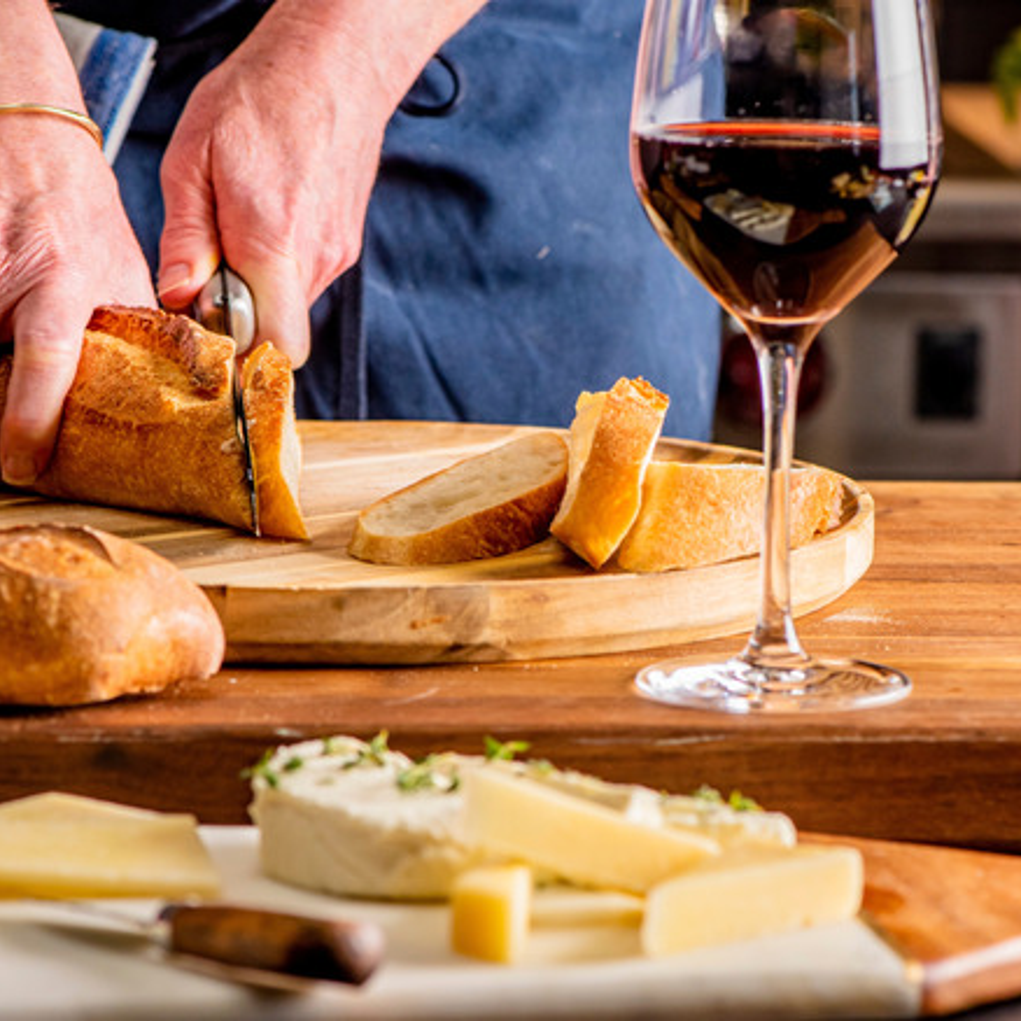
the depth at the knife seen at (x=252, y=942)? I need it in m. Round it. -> 0.74 metres
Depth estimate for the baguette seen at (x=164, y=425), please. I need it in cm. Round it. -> 110 centimetres
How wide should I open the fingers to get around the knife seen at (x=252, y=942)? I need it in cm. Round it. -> 2 centimetres
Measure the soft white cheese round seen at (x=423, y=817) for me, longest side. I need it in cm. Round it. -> 13 centimetres
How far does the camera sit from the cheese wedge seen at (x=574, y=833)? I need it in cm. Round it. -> 76 centimetres
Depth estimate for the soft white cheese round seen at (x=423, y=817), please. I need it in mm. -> 777 millimetres
